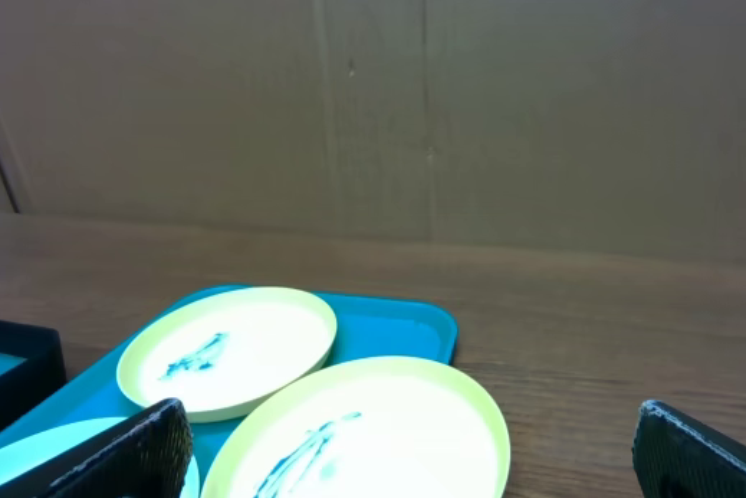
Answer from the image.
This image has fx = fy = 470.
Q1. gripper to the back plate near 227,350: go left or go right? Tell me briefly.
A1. Going by the photo, left.

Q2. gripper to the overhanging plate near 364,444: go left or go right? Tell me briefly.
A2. Going by the photo, left.

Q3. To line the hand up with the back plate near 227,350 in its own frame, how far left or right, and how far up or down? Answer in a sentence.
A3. The in-plane displacement from the gripper axis to the back plate near 227,350 amounts to 16.9 centimeters to the left and 18.6 centimeters down.

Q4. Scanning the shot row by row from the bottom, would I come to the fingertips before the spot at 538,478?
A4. No.

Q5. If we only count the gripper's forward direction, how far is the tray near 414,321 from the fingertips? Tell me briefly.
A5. Roughly 32.1 centimeters.

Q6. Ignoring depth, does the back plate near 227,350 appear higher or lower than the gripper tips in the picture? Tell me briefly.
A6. The back plate near 227,350 is higher in the picture.

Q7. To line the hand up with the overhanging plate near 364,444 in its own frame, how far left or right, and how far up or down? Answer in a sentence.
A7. You'd move 3.2 centimeters to the left and 17.7 centimeters down.

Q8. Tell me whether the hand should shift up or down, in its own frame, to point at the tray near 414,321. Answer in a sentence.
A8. To aim directly at the tray near 414,321, the end effector must shift, in its own frame, down.

